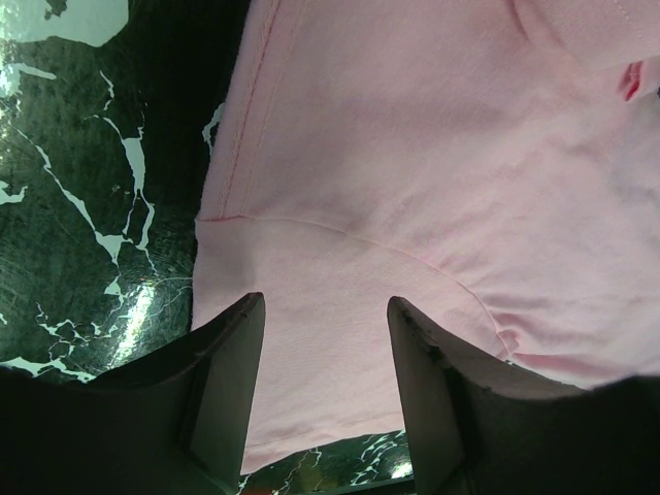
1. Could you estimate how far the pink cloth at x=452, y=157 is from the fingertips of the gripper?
approx. 2.9 inches
